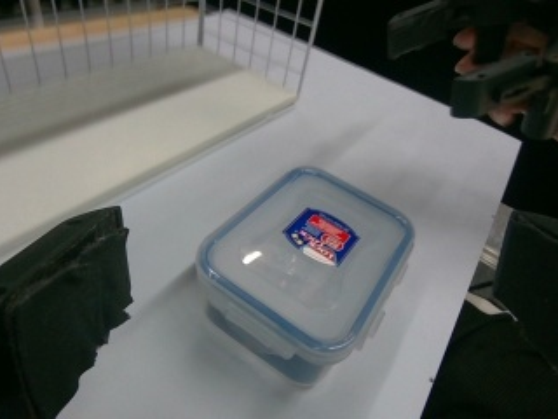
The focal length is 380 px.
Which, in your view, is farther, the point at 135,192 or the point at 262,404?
the point at 135,192

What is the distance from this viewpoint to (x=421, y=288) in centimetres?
27.3

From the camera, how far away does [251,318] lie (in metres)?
0.177

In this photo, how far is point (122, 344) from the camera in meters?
0.202

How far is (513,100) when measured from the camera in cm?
19.8

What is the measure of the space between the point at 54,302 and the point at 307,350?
0.126 metres

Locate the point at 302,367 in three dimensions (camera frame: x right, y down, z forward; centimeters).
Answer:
(1.2, 8.2, 19.6)

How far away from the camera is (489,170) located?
0.420 meters

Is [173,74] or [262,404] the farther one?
[173,74]

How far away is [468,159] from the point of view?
0.427 m

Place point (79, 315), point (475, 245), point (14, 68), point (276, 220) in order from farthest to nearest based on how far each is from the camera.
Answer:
point (14, 68), point (475, 245), point (276, 220), point (79, 315)

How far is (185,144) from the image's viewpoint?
0.325 metres

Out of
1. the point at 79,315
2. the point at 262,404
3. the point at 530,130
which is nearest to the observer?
the point at 79,315

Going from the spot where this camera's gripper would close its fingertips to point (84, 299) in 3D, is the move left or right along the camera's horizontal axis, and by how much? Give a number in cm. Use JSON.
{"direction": "left", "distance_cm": 4.5}

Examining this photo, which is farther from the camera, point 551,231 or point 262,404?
point 262,404

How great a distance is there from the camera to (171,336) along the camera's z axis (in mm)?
211

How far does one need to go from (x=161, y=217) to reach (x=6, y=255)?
3.77 inches

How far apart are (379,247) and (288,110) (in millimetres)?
249

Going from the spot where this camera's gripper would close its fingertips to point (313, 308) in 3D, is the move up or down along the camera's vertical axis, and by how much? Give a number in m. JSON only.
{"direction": "down", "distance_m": 0.040}

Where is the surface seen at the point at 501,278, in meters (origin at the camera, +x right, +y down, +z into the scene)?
(0.052, 0.016, 0.088)

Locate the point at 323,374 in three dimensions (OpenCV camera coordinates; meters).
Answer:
(0.024, 0.091, 0.207)

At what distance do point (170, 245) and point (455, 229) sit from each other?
0.241 metres

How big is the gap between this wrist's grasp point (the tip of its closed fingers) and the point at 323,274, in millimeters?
89

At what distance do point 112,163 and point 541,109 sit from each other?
31.0 centimetres

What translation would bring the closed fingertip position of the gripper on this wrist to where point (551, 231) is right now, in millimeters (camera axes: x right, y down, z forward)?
(47, -3, -37)

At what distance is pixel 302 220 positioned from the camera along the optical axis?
0.732ft

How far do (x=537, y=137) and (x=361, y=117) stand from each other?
0.206m
